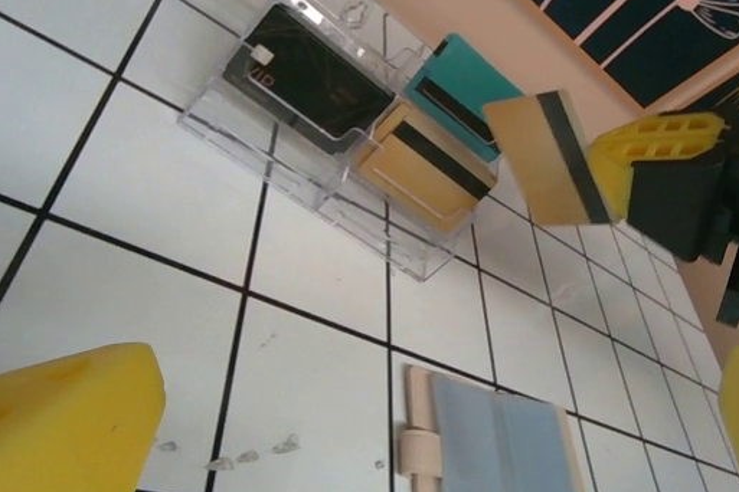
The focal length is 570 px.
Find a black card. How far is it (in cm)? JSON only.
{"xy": [339, 102], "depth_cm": 35.8}
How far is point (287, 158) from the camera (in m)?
0.38
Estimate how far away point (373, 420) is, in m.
0.31
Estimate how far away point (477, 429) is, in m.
0.36
